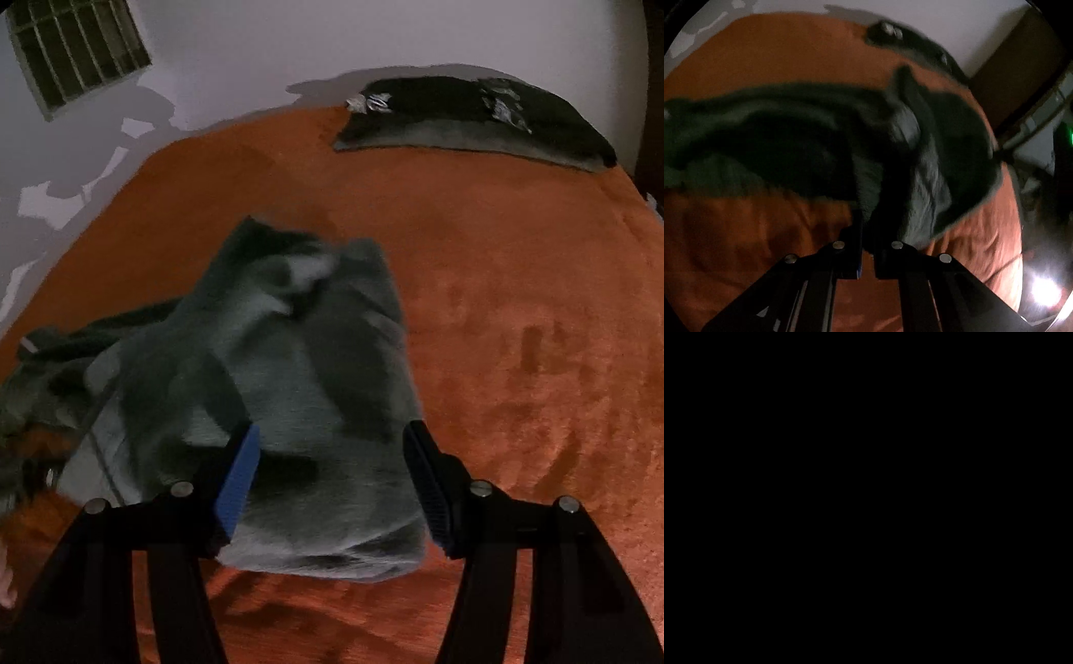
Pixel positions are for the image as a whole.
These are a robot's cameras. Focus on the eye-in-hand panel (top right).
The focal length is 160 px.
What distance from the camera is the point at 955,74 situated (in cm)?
55.3

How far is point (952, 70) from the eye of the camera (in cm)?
54.9

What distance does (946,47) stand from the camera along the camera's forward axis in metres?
0.73

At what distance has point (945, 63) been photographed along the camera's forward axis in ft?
1.70

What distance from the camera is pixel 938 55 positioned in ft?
1.64

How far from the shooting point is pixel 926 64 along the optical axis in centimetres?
49.4
